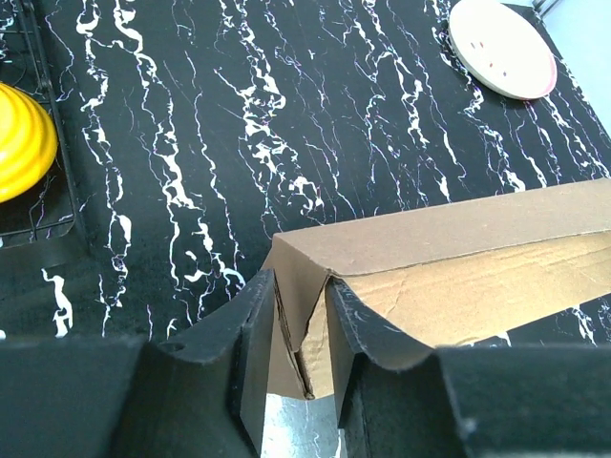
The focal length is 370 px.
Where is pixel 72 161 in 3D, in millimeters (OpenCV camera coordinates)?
(-219, -66, 344)

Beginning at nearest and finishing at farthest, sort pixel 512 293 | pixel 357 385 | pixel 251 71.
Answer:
1. pixel 357 385
2. pixel 512 293
3. pixel 251 71

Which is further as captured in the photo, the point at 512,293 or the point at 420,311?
the point at 512,293

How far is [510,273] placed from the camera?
0.215 metres

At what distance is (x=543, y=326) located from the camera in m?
0.439

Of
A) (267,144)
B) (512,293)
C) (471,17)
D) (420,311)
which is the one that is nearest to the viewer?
(420,311)

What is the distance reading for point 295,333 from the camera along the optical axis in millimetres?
160

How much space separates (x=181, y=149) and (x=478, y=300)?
31.1 centimetres

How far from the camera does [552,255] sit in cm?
23.0

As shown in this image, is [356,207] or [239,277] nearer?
[239,277]

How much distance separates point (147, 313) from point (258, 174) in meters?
0.176

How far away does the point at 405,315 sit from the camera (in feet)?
0.610

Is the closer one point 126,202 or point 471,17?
point 126,202

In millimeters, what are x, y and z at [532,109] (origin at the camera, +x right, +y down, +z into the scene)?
(358, -196, 585)

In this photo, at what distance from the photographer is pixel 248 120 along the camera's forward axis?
1.373ft

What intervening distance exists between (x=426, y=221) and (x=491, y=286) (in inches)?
2.25

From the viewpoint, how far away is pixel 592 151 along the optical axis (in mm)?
593

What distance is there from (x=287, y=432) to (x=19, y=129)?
12.93 inches

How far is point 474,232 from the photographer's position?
0.591 feet

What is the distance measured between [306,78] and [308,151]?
0.354 feet

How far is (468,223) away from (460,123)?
0.389 m

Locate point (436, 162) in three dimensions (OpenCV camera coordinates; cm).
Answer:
(16.8, -9.1, 48.1)

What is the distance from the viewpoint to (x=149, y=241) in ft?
1.113
